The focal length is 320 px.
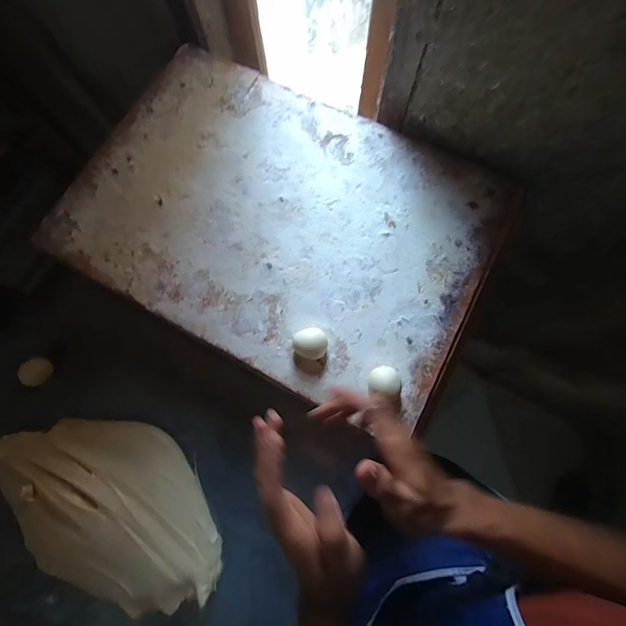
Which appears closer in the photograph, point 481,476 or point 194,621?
point 194,621

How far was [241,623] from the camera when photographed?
0.432 metres

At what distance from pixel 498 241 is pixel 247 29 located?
1.975ft

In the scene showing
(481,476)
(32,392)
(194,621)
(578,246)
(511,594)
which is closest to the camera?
(511,594)

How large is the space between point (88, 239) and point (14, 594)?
51.3 centimetres

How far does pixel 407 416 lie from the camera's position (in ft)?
1.324

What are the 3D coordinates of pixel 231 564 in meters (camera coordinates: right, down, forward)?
(-0.114, 0.352, 0.450)

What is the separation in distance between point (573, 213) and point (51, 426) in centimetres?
90.1

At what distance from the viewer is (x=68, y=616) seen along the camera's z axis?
45.1 centimetres

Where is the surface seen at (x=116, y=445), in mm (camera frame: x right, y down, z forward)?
(-290, 195, 473)

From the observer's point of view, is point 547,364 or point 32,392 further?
point 547,364

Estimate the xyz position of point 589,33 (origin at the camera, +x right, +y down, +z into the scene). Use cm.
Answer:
(28.3, -28.7, 32.9)

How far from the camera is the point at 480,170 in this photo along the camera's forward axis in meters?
0.501

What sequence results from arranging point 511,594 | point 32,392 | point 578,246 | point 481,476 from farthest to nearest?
point 481,476, point 578,246, point 32,392, point 511,594

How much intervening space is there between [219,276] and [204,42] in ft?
1.564

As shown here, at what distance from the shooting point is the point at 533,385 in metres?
1.207

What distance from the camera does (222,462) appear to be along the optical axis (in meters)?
0.501

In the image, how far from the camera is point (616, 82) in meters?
0.358

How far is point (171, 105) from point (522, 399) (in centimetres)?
151.4

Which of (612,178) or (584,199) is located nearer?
(612,178)

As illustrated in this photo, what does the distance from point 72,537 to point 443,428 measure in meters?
1.216

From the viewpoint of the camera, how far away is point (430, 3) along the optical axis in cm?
36.7

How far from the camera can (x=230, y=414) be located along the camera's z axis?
540 mm
